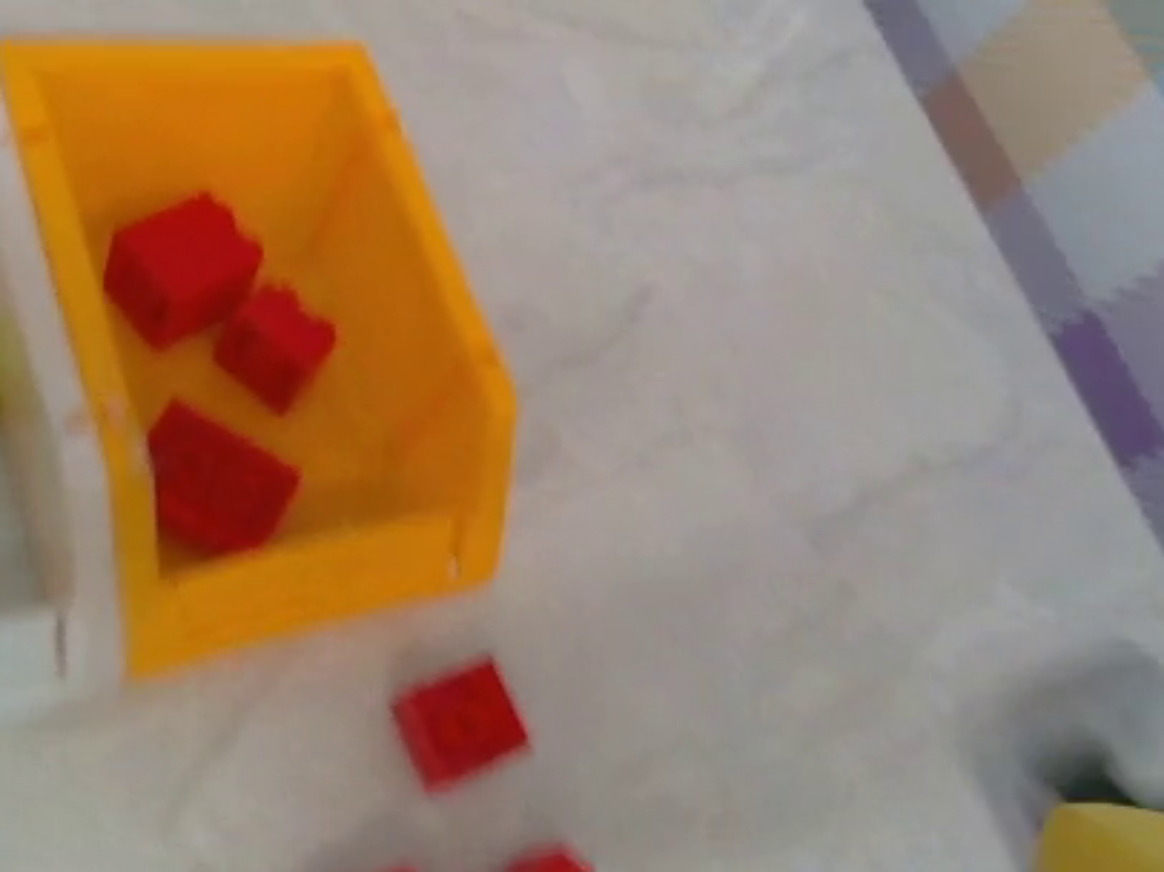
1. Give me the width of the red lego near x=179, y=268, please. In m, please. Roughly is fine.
0.05 metres
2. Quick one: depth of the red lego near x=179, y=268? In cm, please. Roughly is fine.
36 centimetres
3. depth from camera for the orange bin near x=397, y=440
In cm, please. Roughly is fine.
38 centimetres
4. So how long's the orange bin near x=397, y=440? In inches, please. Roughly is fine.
7 inches
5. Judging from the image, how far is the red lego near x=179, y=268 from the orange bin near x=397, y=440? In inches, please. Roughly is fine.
4 inches
